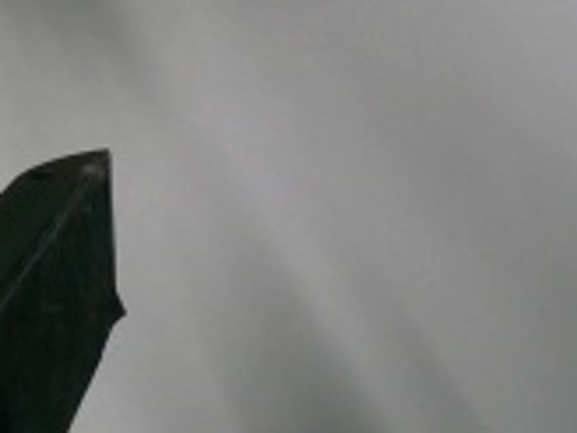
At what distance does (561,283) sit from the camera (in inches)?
5.66

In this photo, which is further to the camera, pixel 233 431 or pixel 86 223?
pixel 233 431

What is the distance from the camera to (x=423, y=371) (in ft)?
0.465

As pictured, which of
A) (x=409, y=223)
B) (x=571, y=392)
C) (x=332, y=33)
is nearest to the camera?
(x=571, y=392)

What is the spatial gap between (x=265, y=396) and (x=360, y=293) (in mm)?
26

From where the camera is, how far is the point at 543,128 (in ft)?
0.522

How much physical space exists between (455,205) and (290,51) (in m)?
0.057

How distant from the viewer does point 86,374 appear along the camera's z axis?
87 millimetres

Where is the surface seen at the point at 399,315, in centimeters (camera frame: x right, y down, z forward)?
(2.1, 1.8, 14.7)

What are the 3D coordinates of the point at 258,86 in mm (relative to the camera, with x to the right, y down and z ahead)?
(-7, -31, 178)

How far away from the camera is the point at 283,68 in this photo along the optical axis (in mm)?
179

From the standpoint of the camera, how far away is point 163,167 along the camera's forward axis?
173 mm

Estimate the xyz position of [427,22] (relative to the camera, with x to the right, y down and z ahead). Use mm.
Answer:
(33, -46, 178)

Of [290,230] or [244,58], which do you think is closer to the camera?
[290,230]

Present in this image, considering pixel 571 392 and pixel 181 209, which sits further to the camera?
pixel 181 209

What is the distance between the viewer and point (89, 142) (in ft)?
0.590

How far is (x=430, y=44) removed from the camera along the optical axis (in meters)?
0.175

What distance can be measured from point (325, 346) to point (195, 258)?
34 millimetres

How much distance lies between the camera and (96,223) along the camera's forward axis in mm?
90

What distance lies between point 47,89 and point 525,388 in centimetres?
13.1

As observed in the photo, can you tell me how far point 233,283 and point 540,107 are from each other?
0.074m

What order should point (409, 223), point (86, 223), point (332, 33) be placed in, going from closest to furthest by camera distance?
1. point (86, 223)
2. point (409, 223)
3. point (332, 33)
